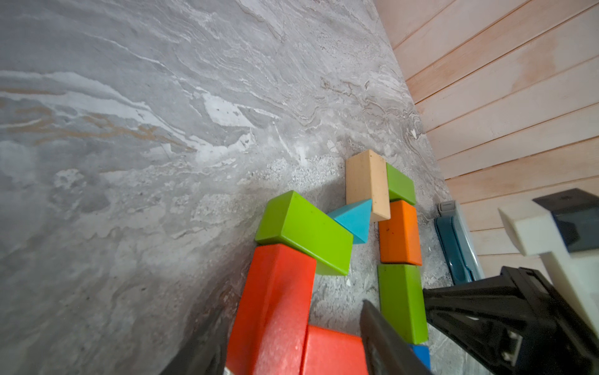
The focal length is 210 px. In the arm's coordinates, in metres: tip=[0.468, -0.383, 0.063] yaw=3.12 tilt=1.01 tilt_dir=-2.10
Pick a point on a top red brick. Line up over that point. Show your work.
Top red brick: pixel (275, 308)
Spot straight below the gripper: (283, 308)
Offset right in the picture ~ -0.004 m
Offset up in the picture ~ 0.001 m
Picture right, in the arm's axes = (cos(yaw), sin(yaw)) = (cos(3.12), sin(3.12)) = (-1.000, 0.022)
Picture up, in the arm's axes = (-sin(yaw), cos(yaw)) = (-0.022, -1.000)
Move = offset right * picture right + offset up * picture up = -0.004 * (-1.000, 0.022) + 0.001 * (-0.022, -1.000) = (0.004, -0.001) m
New position = tip + move = (0.468, -0.383) + (0.004, -0.001) = (0.472, -0.384) m
Distance to move = sqrt(0.004**2 + (-0.001)**2) = 0.004 m
Already lined up (within 0.02 m)? 0.004 < 0.02, so yes
